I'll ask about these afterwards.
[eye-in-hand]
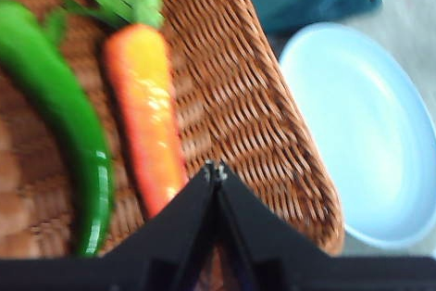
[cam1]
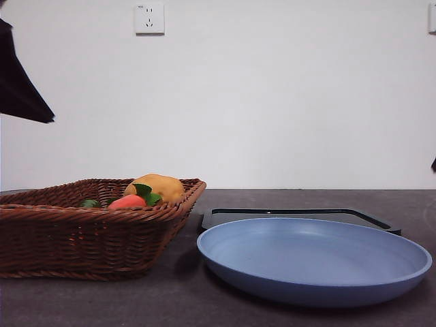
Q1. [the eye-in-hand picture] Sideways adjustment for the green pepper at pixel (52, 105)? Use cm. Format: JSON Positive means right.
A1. {"right_cm": -8.7}

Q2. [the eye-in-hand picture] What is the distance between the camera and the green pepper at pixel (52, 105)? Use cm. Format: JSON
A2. {"result_cm": 22.6}

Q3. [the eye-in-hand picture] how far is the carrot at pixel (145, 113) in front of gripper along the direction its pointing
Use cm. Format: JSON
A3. {"result_cm": 11.2}

